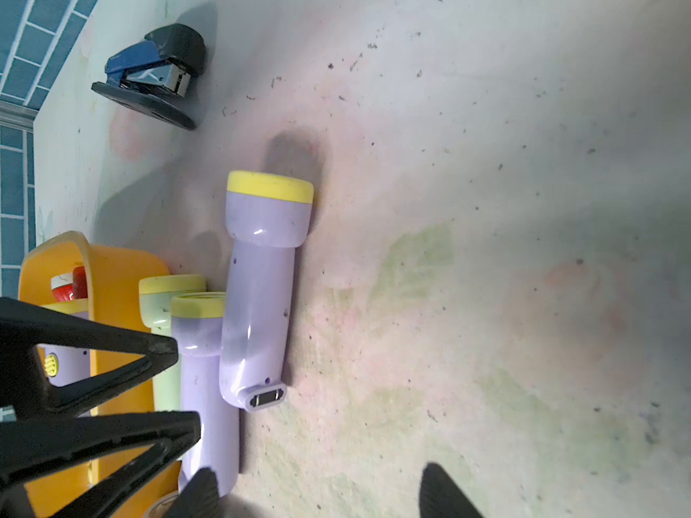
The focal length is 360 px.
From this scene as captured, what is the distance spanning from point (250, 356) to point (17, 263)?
71.9cm

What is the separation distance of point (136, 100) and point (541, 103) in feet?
0.878

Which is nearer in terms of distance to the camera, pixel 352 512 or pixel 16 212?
pixel 352 512

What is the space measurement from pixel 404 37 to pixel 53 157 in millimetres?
620

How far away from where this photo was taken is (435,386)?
6.37 inches

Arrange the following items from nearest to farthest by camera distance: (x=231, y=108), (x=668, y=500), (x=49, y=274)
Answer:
(x=668, y=500), (x=231, y=108), (x=49, y=274)

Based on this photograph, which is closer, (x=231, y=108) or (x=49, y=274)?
(x=231, y=108)

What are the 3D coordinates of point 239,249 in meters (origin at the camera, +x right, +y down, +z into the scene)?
(-0.057, -0.004, 0.187)

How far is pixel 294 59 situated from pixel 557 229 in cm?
17.2

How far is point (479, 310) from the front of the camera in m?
0.153

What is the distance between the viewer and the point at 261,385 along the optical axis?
0.630 feet

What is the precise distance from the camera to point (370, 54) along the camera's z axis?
19.1cm

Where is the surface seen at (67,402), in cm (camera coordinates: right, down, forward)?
(-12.7, 6.1, 14.8)

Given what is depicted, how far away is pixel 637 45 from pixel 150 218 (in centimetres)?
34.8

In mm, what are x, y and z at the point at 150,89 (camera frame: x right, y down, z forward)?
(-167, -135, 296)

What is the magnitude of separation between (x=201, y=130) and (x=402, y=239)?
0.649 ft

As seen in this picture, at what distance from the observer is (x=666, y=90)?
0.410 feet

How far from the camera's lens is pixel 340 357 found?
193 mm

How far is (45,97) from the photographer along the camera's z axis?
63.7 cm

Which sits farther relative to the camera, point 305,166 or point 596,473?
point 305,166

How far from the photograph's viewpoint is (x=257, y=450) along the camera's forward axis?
0.751 feet

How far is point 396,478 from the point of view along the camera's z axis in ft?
0.560

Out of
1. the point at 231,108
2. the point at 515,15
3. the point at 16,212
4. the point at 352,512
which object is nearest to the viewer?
the point at 515,15
